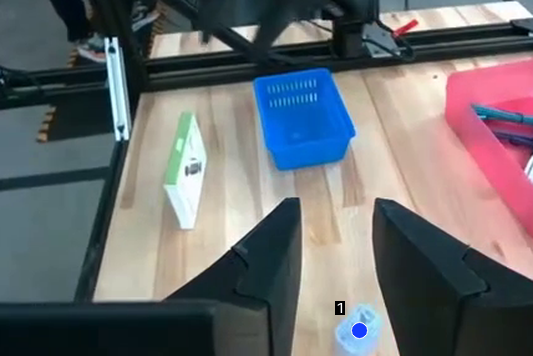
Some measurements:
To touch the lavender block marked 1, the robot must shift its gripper 3.7 cm to the right, 21.7 cm down and 18.3 cm forward.
